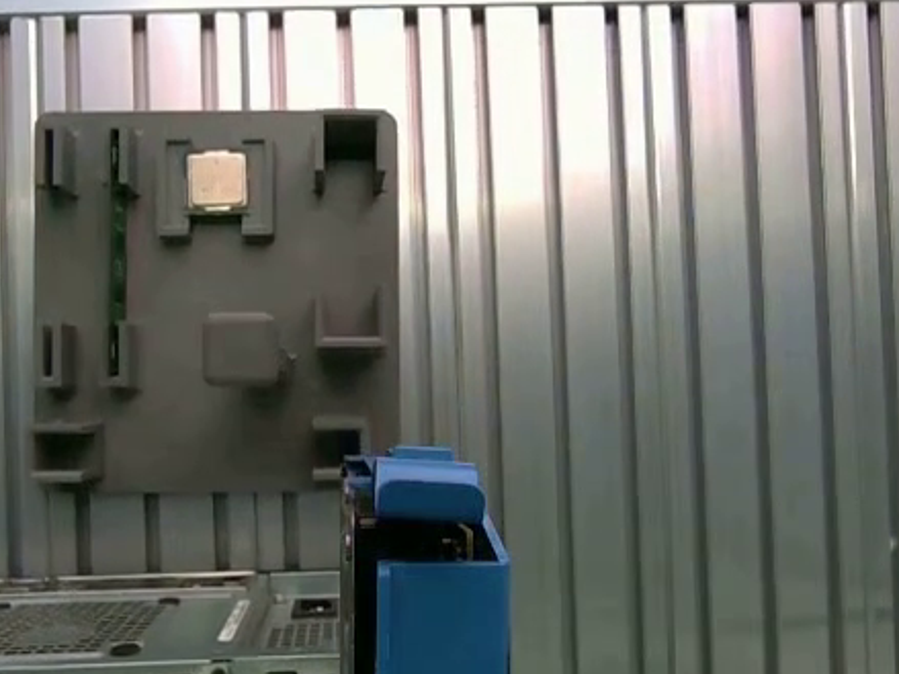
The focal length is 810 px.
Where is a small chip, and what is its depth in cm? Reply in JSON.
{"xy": [218, 173], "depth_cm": 44.6}
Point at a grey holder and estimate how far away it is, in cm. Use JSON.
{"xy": [218, 248], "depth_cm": 45.6}
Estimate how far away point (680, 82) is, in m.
0.476
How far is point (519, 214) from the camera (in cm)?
47.1
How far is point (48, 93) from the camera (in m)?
0.464
